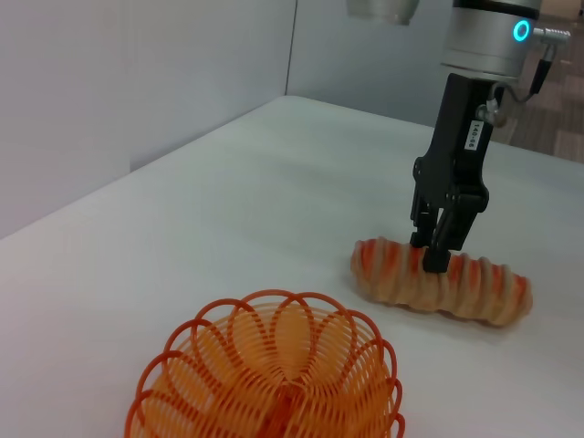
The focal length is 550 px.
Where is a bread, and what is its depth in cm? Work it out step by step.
Location: (475, 288)
Opposite edges: (350, 264), (532, 301)
Apparent span = sqrt((532 - 350)**2 + (301 - 264)**2) = 186 px
Real span ~ 13.6 cm
Depth = focal length * real span / apparent span = 550 * 13.6 / 186 = 40.2 cm
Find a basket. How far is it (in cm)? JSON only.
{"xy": [274, 364], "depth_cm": 34.9}
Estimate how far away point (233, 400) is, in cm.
32.4
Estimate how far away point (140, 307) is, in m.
0.405
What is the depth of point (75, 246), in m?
0.464
